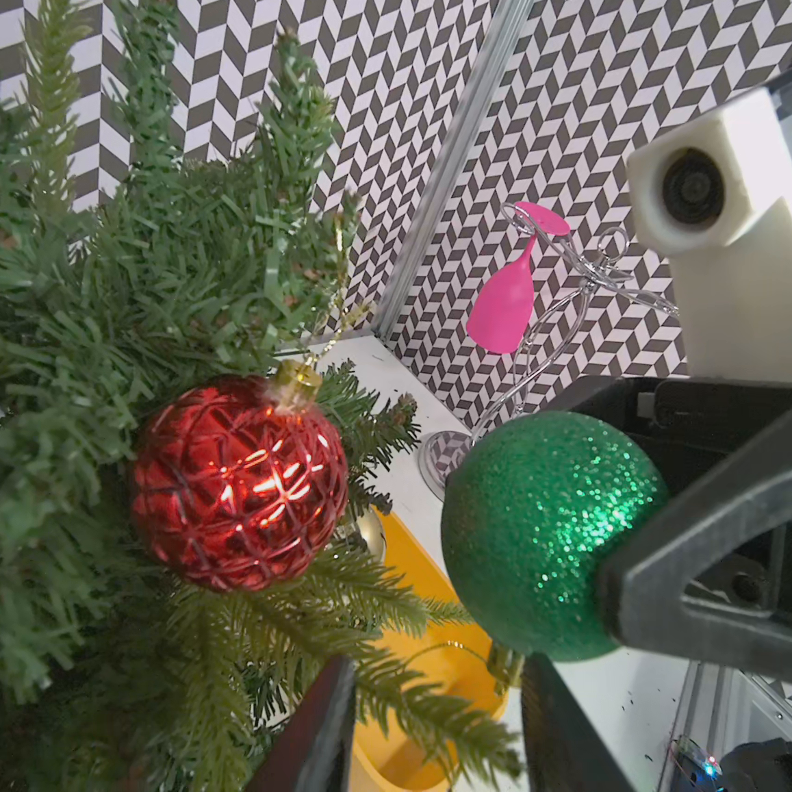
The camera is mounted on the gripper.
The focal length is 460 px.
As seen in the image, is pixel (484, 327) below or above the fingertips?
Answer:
In the image, pixel (484, 327) is above the fingertips.
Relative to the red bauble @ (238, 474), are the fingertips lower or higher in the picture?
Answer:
In the picture, the fingertips appear lower than the red bauble @ (238, 474).
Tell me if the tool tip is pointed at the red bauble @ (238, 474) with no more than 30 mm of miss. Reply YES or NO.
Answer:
NO.
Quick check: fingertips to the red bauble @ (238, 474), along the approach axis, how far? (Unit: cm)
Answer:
2.4 cm more.
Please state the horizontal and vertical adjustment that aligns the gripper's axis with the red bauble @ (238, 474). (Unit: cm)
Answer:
You'd move 3.8 cm to the left and 2.7 cm up.
